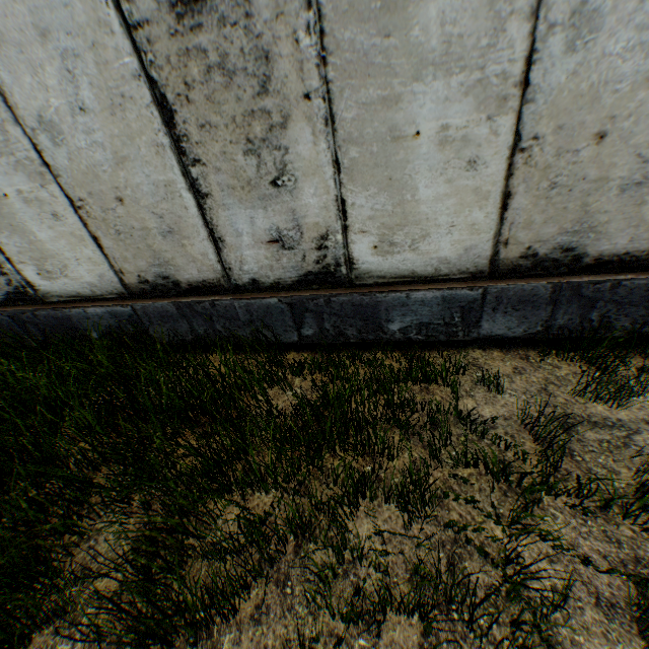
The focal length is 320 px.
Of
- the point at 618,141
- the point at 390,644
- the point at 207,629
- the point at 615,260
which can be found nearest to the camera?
the point at 390,644

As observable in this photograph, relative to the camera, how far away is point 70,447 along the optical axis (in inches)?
108

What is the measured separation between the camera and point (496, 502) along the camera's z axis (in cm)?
226

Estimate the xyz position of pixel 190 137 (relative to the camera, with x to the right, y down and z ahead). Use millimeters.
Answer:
(-1023, -1425, 2471)

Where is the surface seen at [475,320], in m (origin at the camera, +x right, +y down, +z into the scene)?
(1.45, -0.03, 3.12)

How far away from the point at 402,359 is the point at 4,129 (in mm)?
4020

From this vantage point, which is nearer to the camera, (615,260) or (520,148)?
(520,148)

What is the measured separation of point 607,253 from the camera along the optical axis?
8.43 ft

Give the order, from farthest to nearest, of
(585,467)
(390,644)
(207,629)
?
1. (585,467)
2. (207,629)
3. (390,644)

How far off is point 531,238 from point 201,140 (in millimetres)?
2691

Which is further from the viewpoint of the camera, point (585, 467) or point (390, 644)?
point (585, 467)

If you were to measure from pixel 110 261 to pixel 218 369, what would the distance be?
5.16 feet

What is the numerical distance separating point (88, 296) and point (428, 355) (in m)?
3.87

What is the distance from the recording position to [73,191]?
2898 mm

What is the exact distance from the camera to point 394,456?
104 inches

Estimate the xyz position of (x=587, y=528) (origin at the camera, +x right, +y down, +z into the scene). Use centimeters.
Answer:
(167, 130, 206)

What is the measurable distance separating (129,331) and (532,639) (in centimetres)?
443

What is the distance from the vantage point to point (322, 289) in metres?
3.19

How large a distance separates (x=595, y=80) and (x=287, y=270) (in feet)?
8.13

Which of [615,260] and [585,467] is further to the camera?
[615,260]

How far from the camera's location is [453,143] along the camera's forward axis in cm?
225

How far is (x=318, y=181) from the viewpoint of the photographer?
2537 mm

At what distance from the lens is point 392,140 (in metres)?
2.29
